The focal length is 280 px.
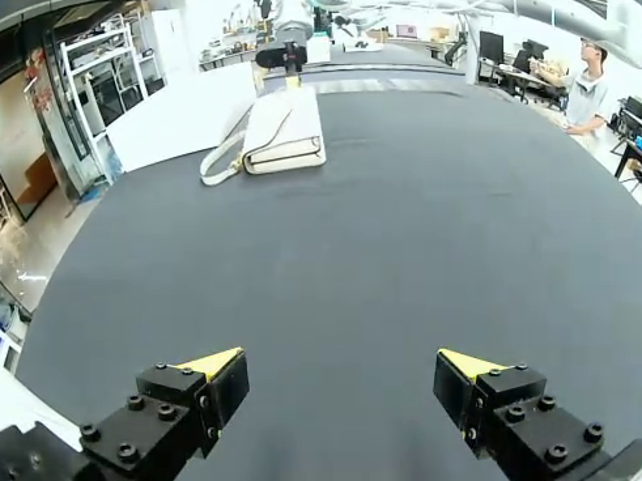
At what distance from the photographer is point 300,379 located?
0.712 feet

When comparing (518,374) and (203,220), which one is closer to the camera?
(518,374)

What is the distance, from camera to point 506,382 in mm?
60

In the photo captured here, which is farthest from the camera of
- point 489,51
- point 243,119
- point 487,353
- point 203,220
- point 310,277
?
point 489,51

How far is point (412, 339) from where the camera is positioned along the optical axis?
0.23 metres

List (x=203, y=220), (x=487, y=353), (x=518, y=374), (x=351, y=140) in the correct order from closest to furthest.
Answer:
(x=518, y=374), (x=487, y=353), (x=203, y=220), (x=351, y=140)

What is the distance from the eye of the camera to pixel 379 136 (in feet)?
1.75

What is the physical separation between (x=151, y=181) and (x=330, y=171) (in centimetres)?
41.5

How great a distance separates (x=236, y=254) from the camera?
33.4cm

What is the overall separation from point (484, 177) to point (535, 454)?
46.8cm

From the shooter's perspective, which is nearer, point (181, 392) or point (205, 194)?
point (181, 392)

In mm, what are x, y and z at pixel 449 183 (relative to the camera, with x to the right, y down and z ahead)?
(200, -93, 398)

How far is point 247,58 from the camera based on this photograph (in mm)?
4571

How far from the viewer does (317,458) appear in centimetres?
16.6

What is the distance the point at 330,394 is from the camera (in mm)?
205

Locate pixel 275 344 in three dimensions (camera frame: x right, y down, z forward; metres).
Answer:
(-0.044, 0.096, 0.244)

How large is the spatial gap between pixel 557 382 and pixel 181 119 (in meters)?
0.77

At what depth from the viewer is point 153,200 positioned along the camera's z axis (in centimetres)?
46.9

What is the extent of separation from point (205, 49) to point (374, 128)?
5.83 meters

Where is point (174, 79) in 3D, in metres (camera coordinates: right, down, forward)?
(-2.695, -2.968, 3.898)

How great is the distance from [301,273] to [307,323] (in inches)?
2.45

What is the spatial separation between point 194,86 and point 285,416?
2.412 feet

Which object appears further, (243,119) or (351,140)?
(243,119)
